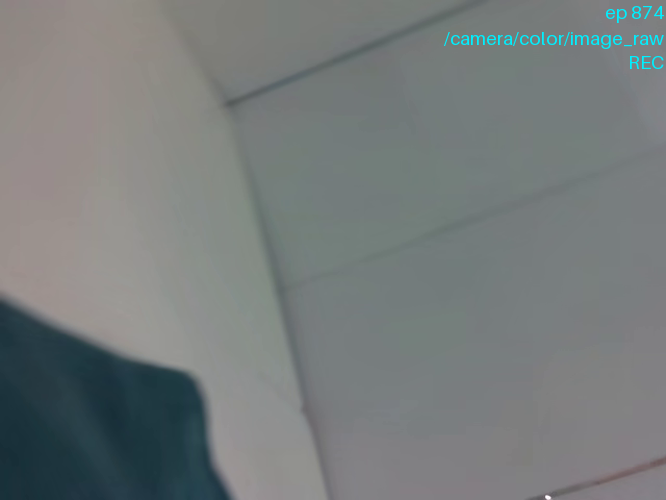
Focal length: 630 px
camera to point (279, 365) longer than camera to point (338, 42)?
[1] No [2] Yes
[1] No

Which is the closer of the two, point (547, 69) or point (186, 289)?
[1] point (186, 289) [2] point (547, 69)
[1] point (186, 289)

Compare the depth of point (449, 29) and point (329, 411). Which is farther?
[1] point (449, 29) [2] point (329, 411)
[1] point (449, 29)

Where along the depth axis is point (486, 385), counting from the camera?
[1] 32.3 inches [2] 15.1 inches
[1] 32.3 inches

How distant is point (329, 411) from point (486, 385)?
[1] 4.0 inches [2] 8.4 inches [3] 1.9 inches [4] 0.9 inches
[2] 8.4 inches

